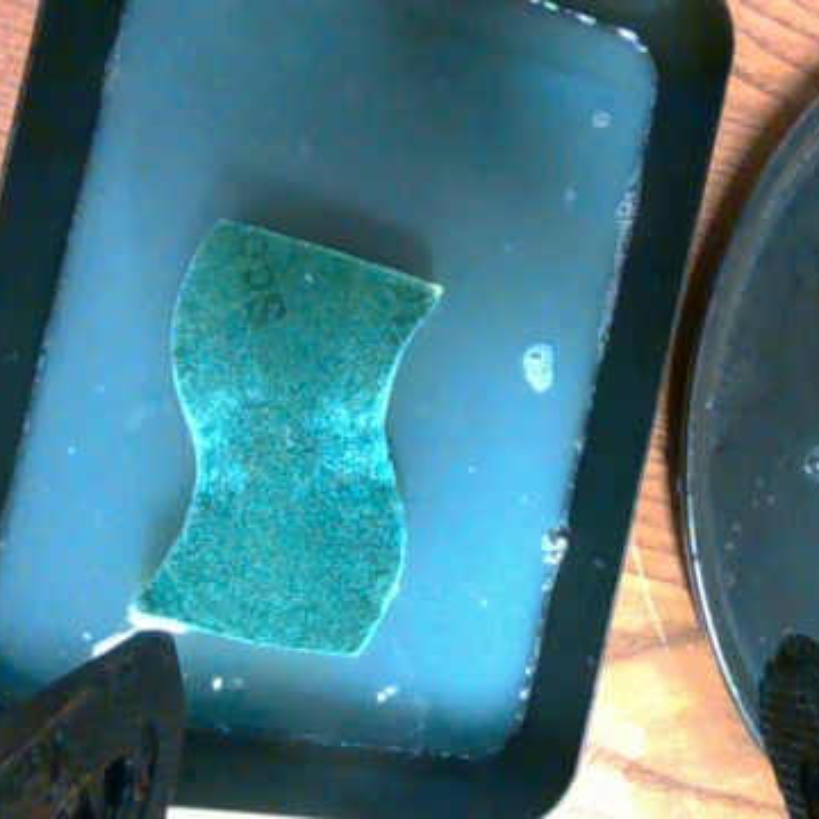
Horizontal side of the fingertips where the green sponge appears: left
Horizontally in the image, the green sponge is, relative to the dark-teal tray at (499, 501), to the left.
